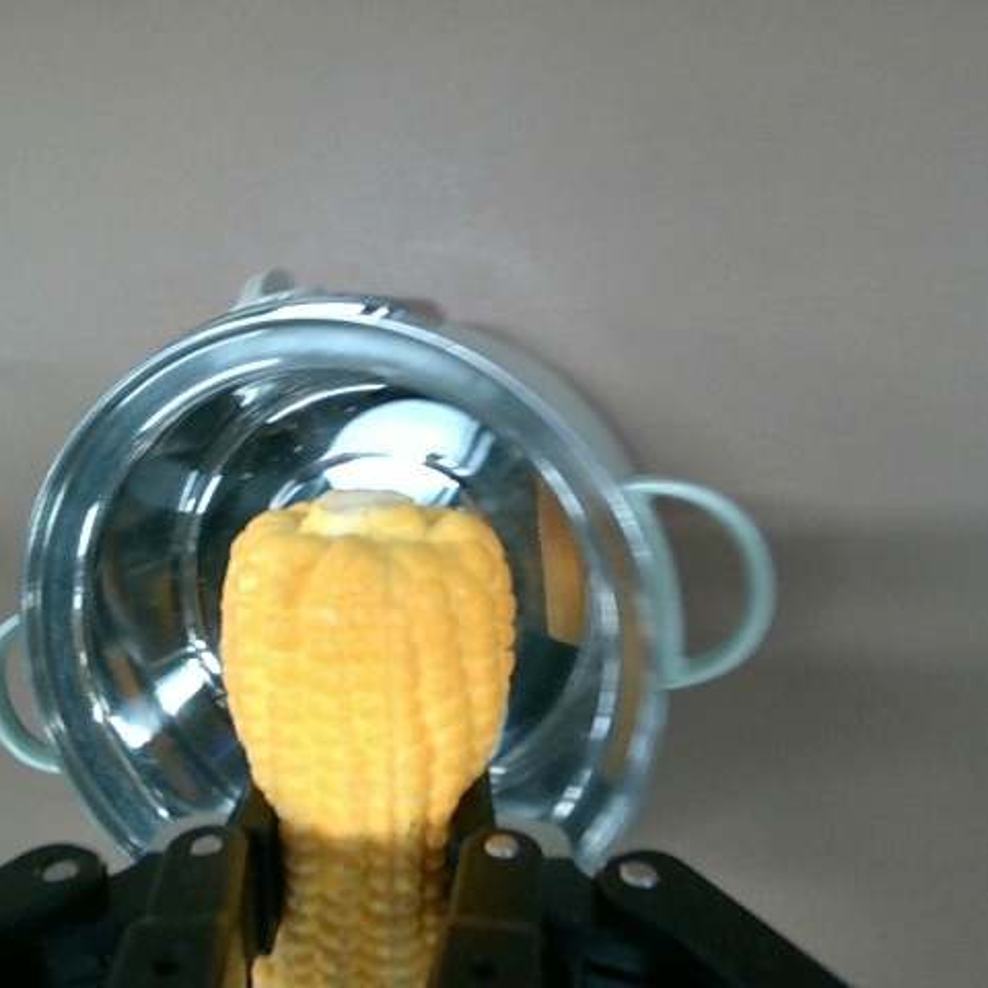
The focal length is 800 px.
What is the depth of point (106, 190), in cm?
41.4
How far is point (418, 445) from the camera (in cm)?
35.9
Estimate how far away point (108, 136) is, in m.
0.410
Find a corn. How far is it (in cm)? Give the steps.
Location: (369, 606)
Edges: (241, 739), (497, 739)
Size in pixels = 497 - 241 = 256 px
Physical size ~ 4.1 cm
Distance from the camera = focal length * physical size / size in pixels = 800 * 4.1 / 256 = 12.8 cm
